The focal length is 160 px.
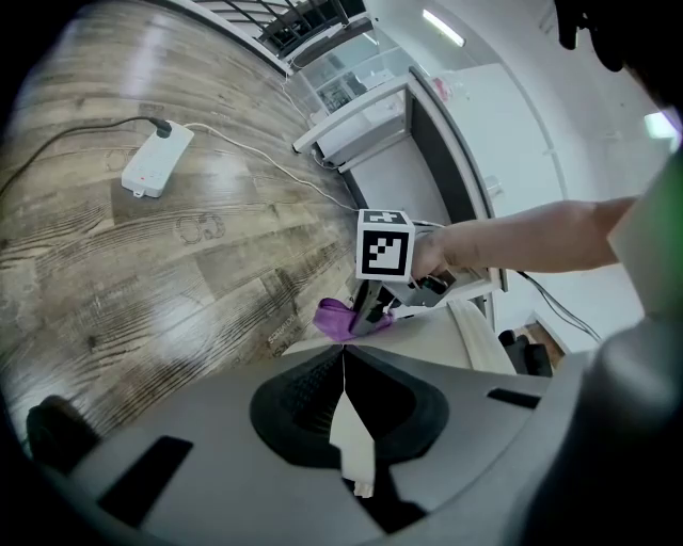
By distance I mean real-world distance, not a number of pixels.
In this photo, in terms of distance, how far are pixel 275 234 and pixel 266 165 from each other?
297 mm

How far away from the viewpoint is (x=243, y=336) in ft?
0.928

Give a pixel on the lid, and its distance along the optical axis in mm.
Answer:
(428, 339), 183 mm

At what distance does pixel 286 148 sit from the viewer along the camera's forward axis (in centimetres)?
69.1

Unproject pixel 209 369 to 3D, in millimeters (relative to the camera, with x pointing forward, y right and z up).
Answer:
(203, -224, -176)

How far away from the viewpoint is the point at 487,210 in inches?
21.82

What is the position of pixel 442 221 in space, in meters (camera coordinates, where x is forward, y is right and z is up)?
(1.263, 0.891, 0.401)

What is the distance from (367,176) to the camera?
135.8 cm

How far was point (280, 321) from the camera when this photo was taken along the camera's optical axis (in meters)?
0.372

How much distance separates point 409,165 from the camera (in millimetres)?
1199

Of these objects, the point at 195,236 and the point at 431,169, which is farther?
the point at 431,169

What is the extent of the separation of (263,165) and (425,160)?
1.267 m

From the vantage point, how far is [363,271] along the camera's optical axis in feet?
0.615

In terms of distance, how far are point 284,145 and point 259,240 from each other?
616mm

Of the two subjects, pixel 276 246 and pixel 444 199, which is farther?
pixel 444 199

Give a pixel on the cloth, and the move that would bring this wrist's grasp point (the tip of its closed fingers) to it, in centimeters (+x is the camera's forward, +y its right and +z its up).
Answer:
(336, 318), offset (15.8, -1.5, -3.5)

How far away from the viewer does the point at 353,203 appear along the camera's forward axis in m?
1.418

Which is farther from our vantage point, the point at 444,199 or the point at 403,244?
the point at 444,199

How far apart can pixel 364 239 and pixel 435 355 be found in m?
0.156
